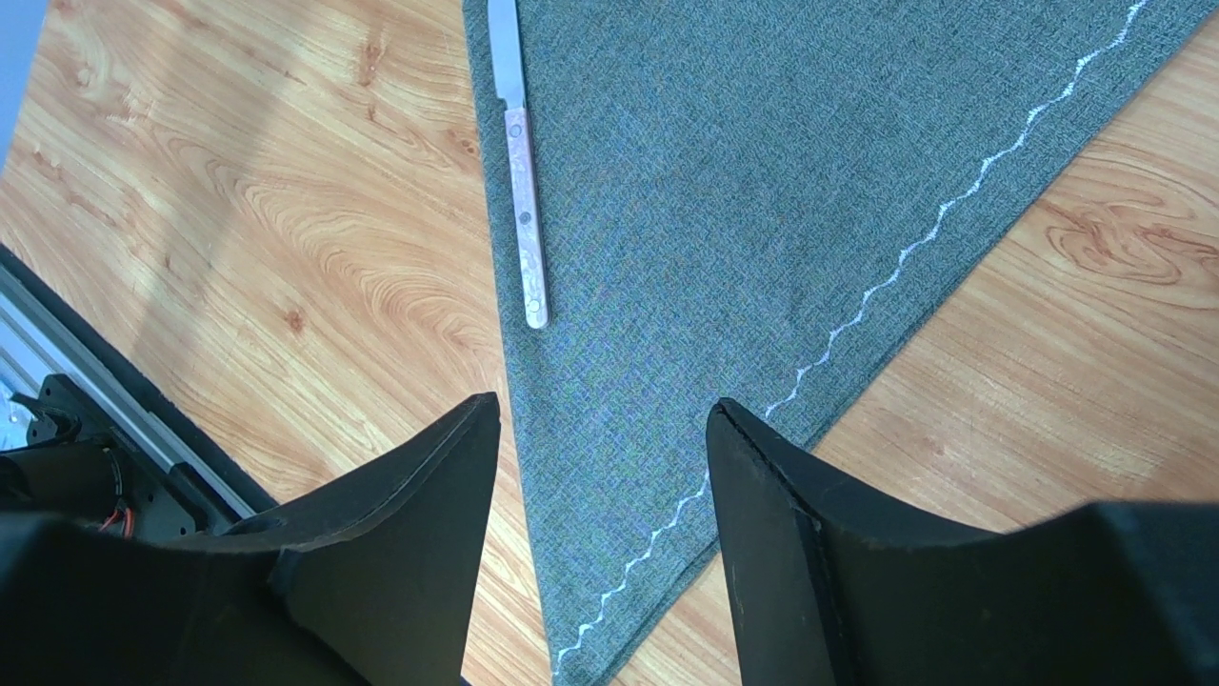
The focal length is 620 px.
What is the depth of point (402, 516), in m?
0.08
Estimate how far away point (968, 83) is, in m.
0.25
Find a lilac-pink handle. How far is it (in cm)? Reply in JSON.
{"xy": [514, 117], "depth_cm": 32.4}
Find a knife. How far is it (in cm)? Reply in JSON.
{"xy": [535, 284], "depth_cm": 32.3}
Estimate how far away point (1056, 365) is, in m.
0.24
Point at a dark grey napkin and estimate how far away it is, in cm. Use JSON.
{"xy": [797, 151], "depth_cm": 27.6}
